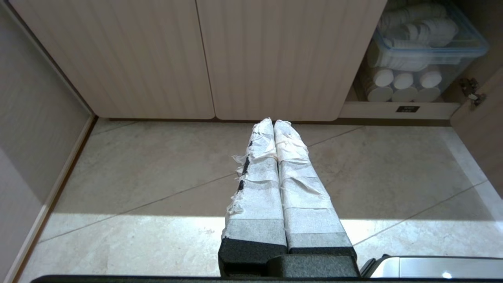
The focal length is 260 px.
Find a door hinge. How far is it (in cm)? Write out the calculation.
Location: (469, 85)
Opposite edges: (465, 78), (479, 104)
Size in the image = √((479 − 465)² + (104 − 78)²) = 30 px
True size ≈ 9.8 cm
Distance = focal length × true size ÷ size in the image = 260 × 9.8 ÷ 30 = 84.9 cm
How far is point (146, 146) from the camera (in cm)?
91.6
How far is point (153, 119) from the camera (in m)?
0.99
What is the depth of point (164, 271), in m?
0.67
